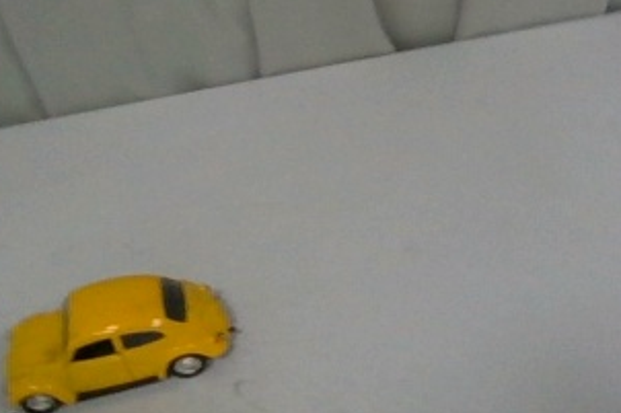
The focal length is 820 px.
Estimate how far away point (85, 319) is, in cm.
35.8
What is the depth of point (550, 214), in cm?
44.9
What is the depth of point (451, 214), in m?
0.458
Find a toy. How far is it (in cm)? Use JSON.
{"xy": [126, 331], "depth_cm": 35.3}
